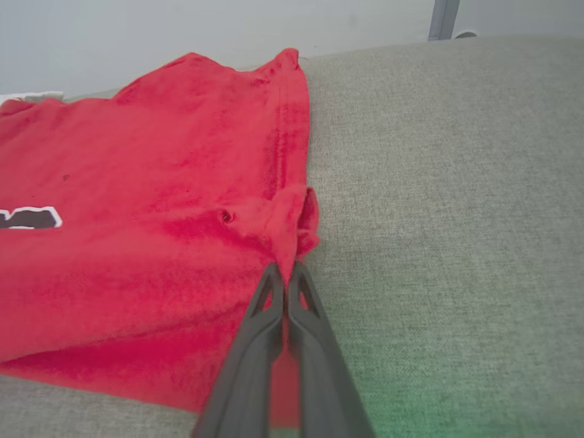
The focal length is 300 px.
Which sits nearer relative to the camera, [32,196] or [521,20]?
[32,196]

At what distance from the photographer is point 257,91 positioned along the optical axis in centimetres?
22.0

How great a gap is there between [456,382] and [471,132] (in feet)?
0.457

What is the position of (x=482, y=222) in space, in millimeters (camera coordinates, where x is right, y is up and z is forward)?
(89, -2, 143)

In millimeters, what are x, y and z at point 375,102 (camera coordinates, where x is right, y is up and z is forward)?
(57, 80, 208)

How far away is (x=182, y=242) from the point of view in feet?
0.455

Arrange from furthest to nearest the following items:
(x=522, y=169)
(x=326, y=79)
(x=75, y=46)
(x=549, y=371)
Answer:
(x=75, y=46)
(x=326, y=79)
(x=522, y=169)
(x=549, y=371)

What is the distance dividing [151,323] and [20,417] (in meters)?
0.072

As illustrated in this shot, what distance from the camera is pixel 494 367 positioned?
11.0 cm

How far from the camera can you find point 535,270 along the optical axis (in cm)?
12.8

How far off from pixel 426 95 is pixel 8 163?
30.8cm

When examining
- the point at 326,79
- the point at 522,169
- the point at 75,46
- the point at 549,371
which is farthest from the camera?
the point at 75,46

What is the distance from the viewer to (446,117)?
0.190 metres

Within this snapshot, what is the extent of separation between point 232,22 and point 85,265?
0.384 metres

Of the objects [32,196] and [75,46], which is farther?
[75,46]

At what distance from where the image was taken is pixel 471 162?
166mm

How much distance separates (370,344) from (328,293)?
26mm

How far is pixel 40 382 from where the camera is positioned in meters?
0.124

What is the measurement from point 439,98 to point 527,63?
8.4cm

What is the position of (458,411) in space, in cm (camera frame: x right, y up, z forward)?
(5.8, -6.7, 10.5)

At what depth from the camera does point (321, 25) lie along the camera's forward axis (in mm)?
404

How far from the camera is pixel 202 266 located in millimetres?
129

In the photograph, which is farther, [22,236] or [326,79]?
[326,79]
